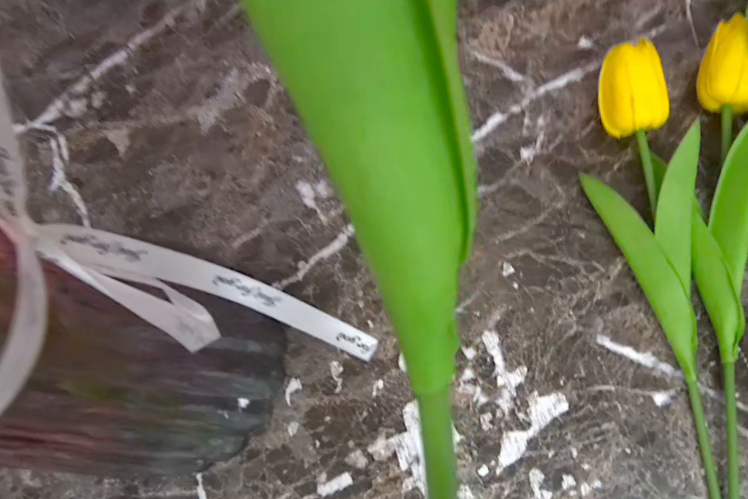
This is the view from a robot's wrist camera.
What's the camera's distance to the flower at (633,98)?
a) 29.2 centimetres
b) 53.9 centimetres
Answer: a)
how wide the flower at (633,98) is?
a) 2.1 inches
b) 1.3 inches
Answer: b)
